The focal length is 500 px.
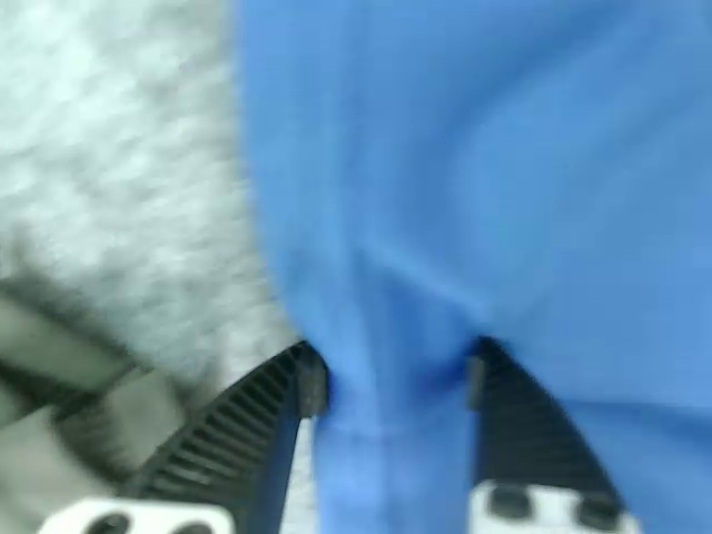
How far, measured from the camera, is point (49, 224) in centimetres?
9.2

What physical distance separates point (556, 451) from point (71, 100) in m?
0.10

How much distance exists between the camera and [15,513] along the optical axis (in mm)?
82

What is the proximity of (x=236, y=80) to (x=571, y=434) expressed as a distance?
84 mm

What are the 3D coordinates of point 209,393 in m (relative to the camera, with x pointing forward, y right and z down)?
(0.116, -0.033, 0.029)

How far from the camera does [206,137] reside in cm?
8.6

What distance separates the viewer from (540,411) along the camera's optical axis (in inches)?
3.81

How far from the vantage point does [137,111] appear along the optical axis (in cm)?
8.3

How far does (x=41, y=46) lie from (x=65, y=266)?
40 millimetres

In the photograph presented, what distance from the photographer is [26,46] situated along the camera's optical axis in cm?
7.7

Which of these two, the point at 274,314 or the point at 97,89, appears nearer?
the point at 97,89

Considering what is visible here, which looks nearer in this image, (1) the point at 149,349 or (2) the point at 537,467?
(2) the point at 537,467

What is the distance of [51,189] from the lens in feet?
0.29

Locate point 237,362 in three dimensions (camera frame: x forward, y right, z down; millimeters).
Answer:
(112, -26, 21)

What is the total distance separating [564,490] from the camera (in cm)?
7.8

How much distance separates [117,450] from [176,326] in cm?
2.6

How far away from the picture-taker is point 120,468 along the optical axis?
0.09 metres

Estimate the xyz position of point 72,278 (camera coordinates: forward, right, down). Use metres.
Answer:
(0.099, -0.055, 0.002)

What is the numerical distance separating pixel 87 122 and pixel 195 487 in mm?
63

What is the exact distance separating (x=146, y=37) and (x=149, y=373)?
6.5 cm

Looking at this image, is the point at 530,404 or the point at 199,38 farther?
the point at 530,404
